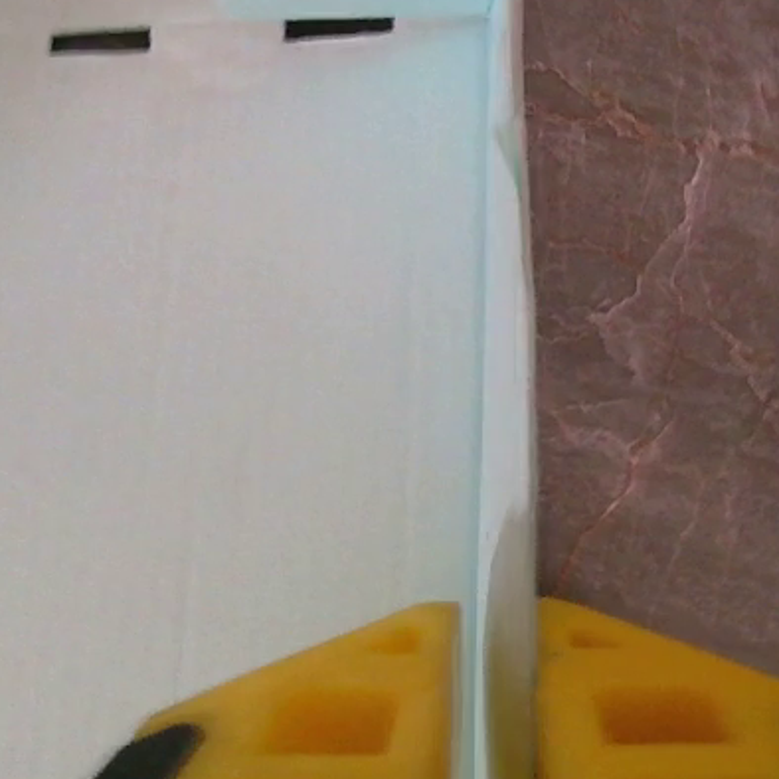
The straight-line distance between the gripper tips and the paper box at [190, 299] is 3.1 inches.
